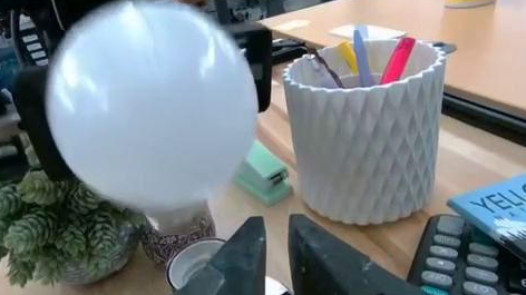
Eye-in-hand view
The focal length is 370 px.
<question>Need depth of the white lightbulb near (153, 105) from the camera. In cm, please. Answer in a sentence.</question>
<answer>The camera is separated from the white lightbulb near (153, 105) by 9 centimetres.</answer>
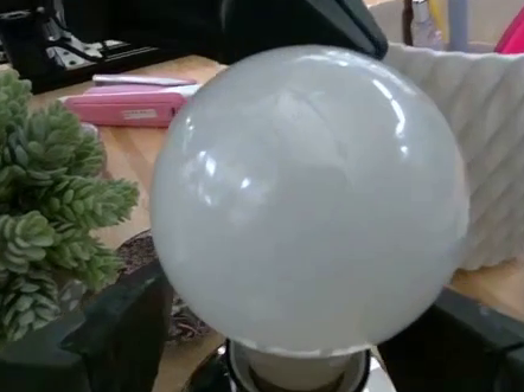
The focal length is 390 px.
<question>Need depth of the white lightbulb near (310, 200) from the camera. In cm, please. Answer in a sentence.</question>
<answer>The camera is separated from the white lightbulb near (310, 200) by 5 centimetres.</answer>
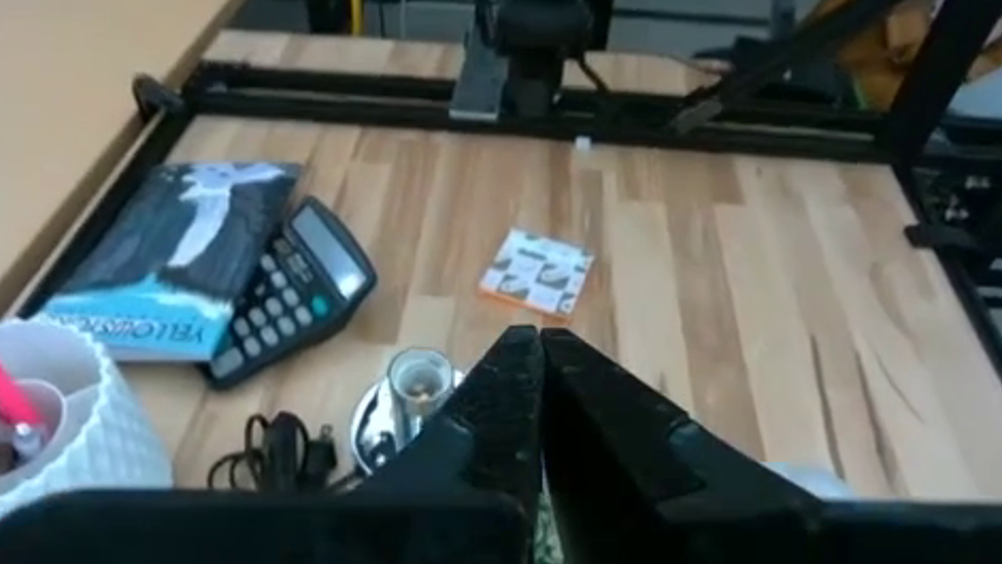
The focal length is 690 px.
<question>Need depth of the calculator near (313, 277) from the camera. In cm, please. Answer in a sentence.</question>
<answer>The camera is separated from the calculator near (313, 277) by 52 centimetres.</answer>
